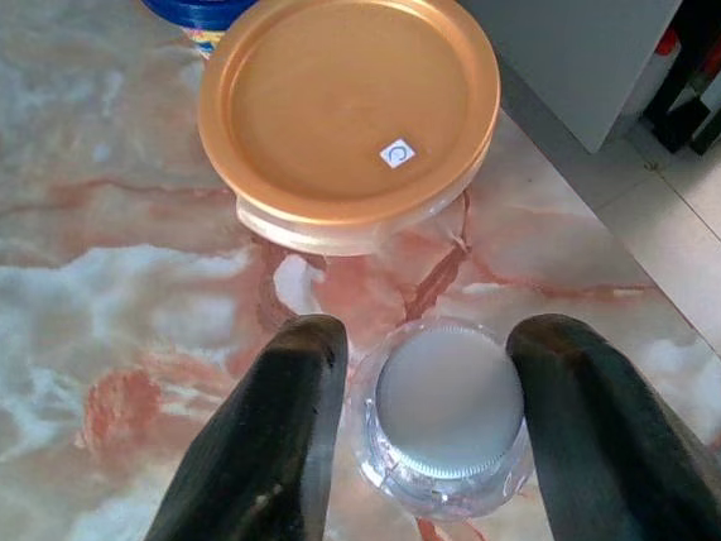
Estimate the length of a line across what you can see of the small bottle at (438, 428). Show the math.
True size: about 3.9 cm
Edge pixels: (423, 322), (451, 518)
Size in pixels = sqrt((451 - 423)^2 + (518 - 322)^2) = 198 px
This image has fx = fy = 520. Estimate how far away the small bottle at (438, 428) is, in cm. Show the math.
Distance from the camera = focal length * true size / size in pixels = 520 * 3.9 / 198 = 10.2 cm
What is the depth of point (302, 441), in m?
0.063
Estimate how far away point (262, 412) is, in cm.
6.5
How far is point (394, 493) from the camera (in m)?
0.100
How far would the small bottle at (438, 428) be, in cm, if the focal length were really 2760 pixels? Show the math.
Distance from the camera = focal length * true size / size in pixels = 2760 * 3.9 / 198 = 54.4 cm
